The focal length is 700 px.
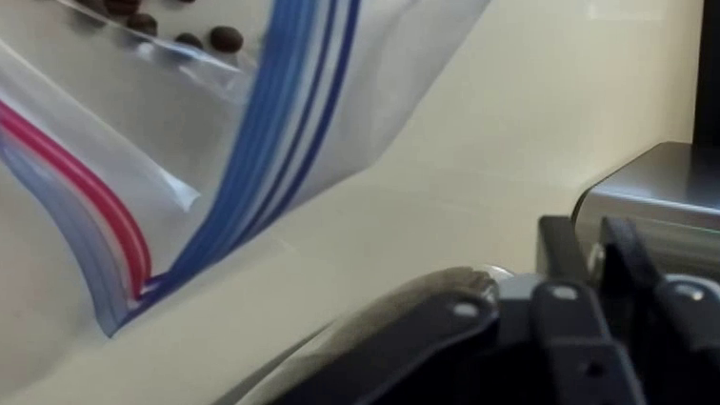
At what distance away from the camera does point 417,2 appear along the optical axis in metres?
0.14

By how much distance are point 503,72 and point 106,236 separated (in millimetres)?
255

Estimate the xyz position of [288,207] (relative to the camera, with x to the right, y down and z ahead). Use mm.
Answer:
(-15, 1, 156)

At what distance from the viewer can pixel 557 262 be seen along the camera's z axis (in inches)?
5.47

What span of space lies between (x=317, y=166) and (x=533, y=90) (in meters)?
0.28

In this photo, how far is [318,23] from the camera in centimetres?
12.5

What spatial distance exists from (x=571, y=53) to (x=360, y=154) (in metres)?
0.32

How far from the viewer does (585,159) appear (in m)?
0.48

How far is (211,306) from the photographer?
0.24 metres

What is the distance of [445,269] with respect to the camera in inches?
13.93

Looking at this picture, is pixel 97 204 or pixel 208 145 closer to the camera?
pixel 97 204

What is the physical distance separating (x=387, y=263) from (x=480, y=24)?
0.422 ft

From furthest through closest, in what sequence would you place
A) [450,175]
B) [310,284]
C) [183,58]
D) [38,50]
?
[450,175], [310,284], [183,58], [38,50]

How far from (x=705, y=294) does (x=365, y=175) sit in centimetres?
18.4

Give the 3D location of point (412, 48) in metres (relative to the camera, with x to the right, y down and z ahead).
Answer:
(0.012, -0.033, 0.149)

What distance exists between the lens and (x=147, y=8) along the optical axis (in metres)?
0.20

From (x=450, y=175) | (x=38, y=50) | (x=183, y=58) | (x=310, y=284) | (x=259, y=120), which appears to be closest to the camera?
(x=259, y=120)

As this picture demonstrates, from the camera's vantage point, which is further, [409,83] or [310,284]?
[310,284]

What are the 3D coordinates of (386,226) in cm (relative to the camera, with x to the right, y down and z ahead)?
(1.2, 1.0, 30.9)

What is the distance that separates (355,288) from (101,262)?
0.15 m

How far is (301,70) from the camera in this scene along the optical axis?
0.13 metres

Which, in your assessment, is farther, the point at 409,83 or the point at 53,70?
the point at 53,70

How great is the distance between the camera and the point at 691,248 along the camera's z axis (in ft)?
1.41
